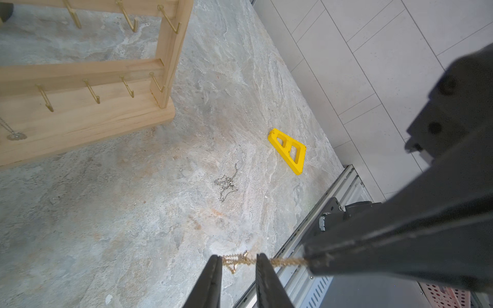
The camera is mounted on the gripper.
In the wrist camera, up or down from the end effector centerline, how far is the light wooden jewelry display stand at (79,114) (centimeters)? Number only. Count down as positive.
=> -3.3
What forward advance puts the fingertips level with the light wooden jewelry display stand at (79,114) (centimeters)? Number only.
=> 18.7
Give me the side offset to the light wooden jewelry display stand at (79,114), measured from the fingertips. Give it in centimeters. Number only. Positive means right.
=> -22.8
